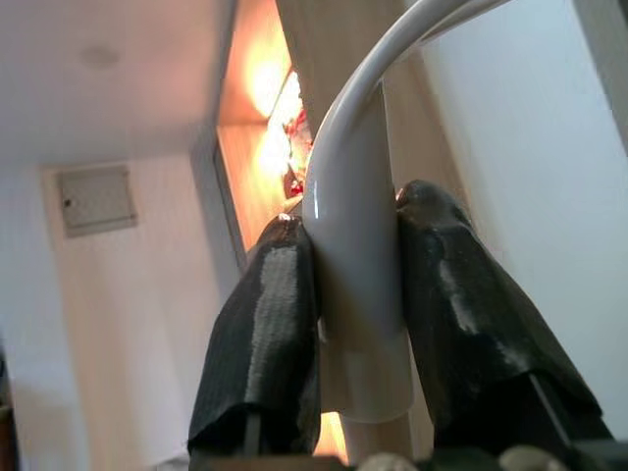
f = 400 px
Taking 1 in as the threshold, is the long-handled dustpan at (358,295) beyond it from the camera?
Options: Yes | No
Yes
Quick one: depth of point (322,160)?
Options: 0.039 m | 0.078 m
0.078 m
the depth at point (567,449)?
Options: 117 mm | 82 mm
82 mm
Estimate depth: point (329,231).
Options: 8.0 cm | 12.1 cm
8.0 cm
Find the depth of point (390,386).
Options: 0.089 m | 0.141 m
0.089 m
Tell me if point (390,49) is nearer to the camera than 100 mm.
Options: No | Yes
Yes
